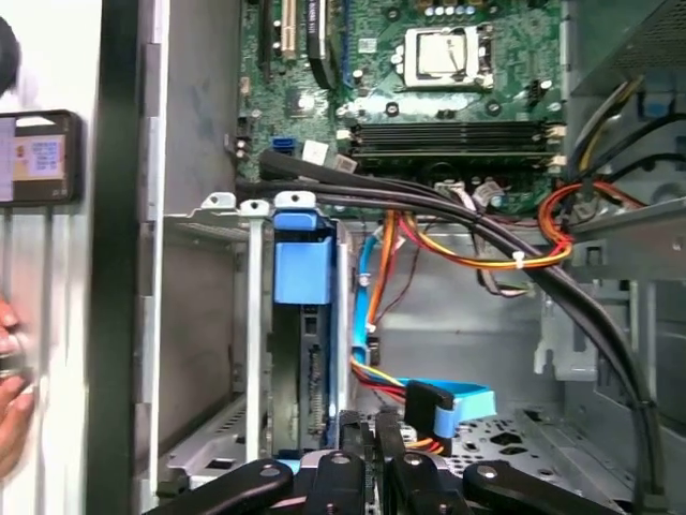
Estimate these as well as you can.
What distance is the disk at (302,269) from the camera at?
180 millimeters.
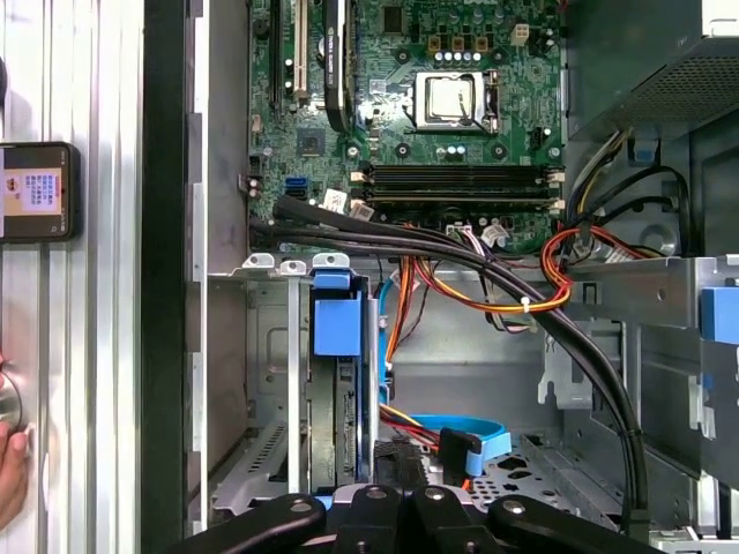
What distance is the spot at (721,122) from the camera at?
329 millimeters.
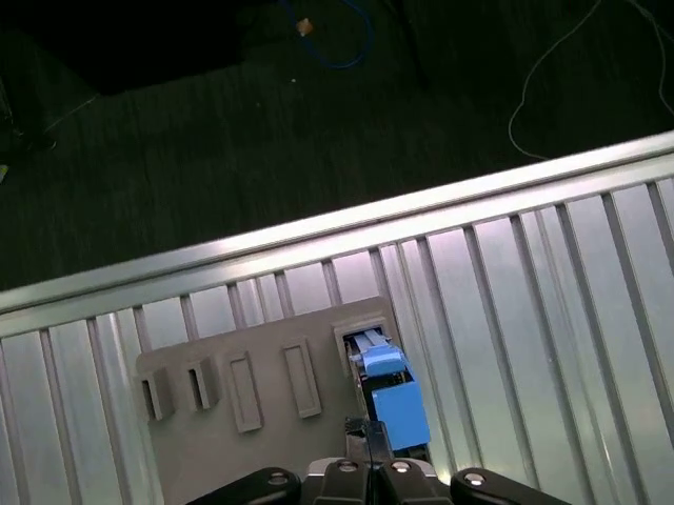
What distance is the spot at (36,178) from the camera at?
1159 millimeters.
